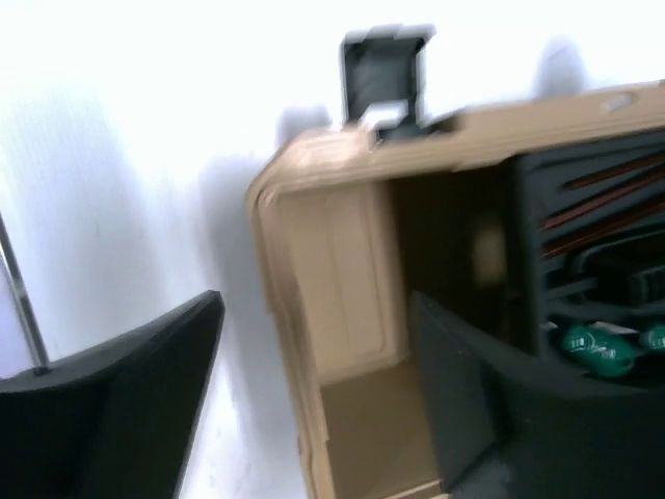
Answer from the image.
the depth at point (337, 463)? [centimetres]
29.0cm
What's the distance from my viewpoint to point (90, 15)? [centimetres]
32.0cm
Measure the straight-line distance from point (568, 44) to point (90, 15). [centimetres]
45.0cm
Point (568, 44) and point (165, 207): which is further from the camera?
Point (568, 44)
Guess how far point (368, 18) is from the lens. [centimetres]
36.8cm
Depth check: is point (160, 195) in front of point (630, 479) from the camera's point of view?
No
